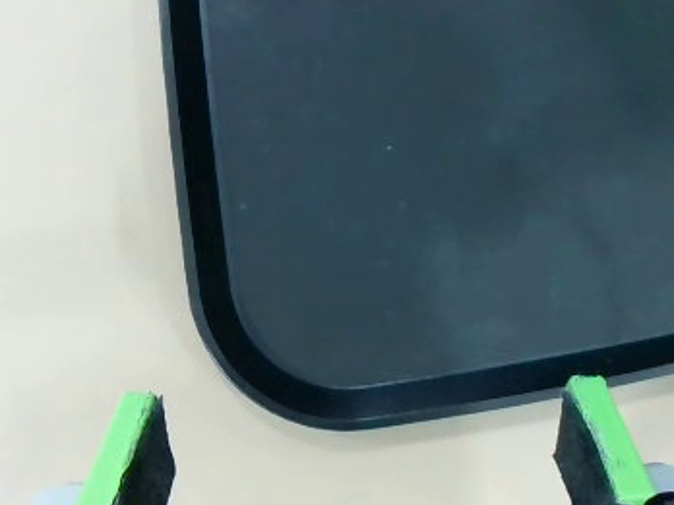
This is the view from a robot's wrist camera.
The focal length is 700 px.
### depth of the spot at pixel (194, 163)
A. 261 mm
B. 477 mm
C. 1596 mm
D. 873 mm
A

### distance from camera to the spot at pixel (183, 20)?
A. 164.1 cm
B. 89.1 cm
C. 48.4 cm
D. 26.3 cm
D

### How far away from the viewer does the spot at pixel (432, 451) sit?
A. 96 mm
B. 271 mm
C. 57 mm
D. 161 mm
B

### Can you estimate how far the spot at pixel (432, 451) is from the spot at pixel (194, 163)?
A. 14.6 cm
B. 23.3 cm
A

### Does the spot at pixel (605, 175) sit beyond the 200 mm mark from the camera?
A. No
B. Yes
B

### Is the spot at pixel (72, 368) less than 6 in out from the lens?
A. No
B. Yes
A

